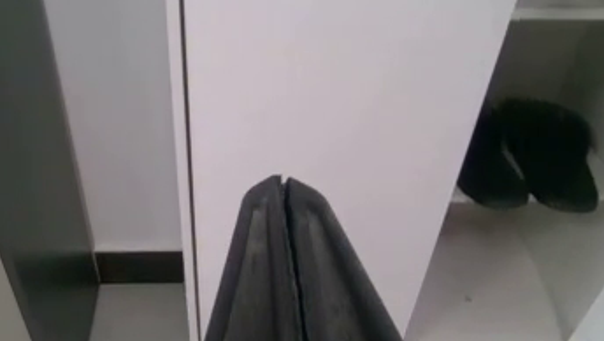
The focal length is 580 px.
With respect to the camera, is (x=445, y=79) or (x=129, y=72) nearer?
(x=445, y=79)

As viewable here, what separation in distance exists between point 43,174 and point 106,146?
14.7 cm

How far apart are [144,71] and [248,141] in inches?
12.37

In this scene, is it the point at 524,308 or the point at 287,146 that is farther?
the point at 524,308

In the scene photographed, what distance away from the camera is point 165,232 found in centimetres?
89.4

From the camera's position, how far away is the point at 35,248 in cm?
60.3

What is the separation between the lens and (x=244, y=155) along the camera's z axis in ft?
1.60

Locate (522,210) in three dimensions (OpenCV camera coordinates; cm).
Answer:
(32.3, 6.1, 90.6)

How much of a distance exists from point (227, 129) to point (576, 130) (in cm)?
44.4

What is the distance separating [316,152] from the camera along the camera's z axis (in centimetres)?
49.9

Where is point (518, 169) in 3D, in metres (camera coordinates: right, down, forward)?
(0.240, 0.001, 0.688)

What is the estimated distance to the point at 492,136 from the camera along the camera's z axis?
2.336 feet

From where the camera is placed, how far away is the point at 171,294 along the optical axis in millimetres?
922

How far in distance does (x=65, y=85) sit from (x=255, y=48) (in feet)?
1.32

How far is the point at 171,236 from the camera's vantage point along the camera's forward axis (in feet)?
2.96

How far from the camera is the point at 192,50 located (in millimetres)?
425

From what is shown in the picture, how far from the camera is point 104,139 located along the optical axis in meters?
0.77

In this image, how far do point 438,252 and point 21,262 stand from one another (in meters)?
0.57

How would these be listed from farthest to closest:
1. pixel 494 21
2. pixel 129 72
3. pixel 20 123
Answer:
pixel 129 72 → pixel 20 123 → pixel 494 21

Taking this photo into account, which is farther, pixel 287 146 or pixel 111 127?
pixel 111 127

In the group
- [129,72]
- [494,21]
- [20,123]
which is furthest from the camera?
[129,72]

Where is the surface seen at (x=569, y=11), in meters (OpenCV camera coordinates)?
(0.219, -0.131, 0.524)

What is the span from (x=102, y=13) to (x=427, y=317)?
55.9cm
